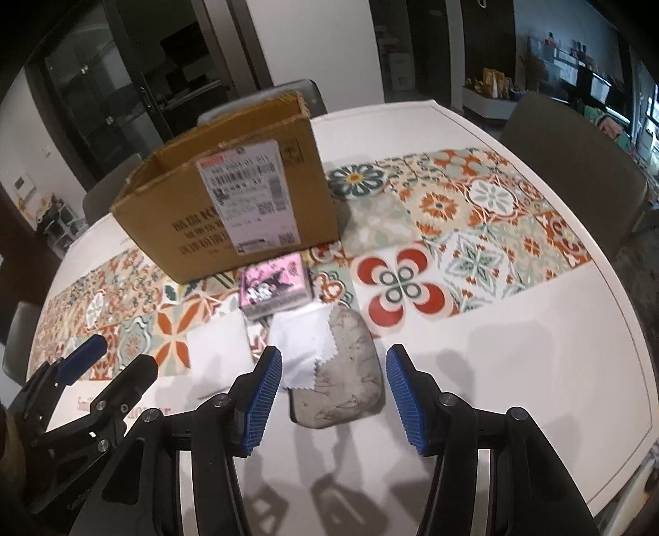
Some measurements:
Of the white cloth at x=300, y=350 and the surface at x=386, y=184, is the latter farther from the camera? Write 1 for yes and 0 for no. 1
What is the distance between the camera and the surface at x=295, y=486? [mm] 158 millimetres.
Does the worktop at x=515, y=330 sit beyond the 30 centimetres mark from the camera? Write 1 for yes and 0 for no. 0
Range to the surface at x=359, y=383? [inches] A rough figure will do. 7 inches.
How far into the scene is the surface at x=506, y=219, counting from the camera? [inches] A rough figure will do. 10 inches.
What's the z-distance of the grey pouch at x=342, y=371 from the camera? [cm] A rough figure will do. 19 centimetres.
